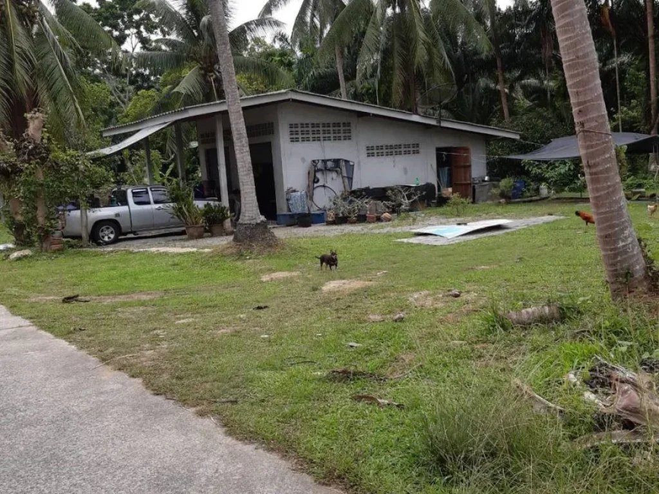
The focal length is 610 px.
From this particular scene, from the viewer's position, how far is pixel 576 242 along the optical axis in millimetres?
10398

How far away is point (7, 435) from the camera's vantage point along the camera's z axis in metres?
3.96

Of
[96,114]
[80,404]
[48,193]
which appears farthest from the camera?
[96,114]

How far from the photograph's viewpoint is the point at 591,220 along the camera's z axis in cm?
1202

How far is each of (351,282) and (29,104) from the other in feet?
37.4

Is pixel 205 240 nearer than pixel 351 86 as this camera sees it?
Yes

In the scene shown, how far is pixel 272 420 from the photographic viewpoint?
3844mm

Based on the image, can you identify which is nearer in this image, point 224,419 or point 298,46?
point 224,419

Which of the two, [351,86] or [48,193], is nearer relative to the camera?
[48,193]

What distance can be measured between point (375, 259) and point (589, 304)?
5.90 metres

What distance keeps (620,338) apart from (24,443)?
3971 millimetres

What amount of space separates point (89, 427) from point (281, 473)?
1.53 metres

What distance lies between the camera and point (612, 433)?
2.99 m

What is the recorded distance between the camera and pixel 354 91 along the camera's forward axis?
3278 centimetres

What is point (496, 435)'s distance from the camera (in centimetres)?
299

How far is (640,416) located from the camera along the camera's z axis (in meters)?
3.01

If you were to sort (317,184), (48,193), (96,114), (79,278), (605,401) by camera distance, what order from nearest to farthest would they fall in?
(605,401), (79,278), (48,193), (317,184), (96,114)

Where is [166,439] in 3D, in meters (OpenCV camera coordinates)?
(-1.00, 1.18, 3.74)

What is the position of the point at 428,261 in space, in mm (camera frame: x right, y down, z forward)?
(1621, 236, 9992)

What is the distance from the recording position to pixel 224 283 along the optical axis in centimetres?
970

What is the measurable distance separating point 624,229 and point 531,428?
244cm

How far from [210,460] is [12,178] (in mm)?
13504

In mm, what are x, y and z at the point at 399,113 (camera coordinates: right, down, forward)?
(2314, -4426, 20312)
